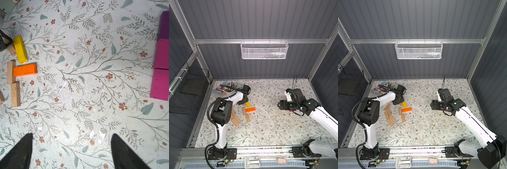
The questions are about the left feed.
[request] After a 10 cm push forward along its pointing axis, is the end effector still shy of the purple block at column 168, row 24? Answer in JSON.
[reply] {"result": true}
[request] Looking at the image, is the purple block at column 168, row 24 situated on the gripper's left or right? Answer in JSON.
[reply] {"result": "right"}
